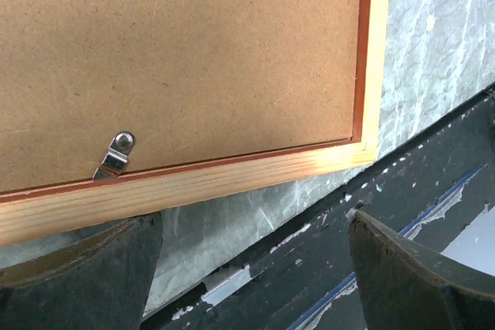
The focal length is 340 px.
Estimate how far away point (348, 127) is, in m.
0.192
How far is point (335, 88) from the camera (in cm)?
18.0
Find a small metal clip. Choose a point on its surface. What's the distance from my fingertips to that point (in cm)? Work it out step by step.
Where the fingertips would meet: at (254, 215), depth ≈ 14.9 cm
Small metal clip: at (110, 169), depth ≈ 12.6 cm
Ahead = object depth - fingertip depth = 12.6 - 14.9 = -2.3 cm
Right of the fingertips ≈ -5.3 cm
Down from the fingertips ≈ -2.0 cm
Straight-line distance = sqrt(ahead^2 + right^2 + down^2) = sqrt((-2.3)^2 + (-5.3)^2 + (-2.0)^2) = 6.1 cm
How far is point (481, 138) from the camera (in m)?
0.312
